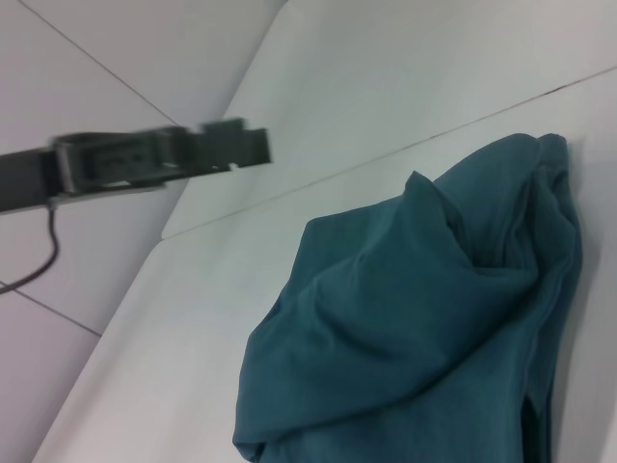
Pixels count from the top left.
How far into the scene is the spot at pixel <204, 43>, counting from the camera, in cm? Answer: 109.2 cm
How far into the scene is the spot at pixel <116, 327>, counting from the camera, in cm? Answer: 87.4 cm
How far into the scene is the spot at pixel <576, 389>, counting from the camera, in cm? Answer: 28.9 cm
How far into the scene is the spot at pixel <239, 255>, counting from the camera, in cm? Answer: 69.0 cm
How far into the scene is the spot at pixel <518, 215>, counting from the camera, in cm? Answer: 35.3 cm
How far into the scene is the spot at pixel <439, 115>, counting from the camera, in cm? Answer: 53.2 cm
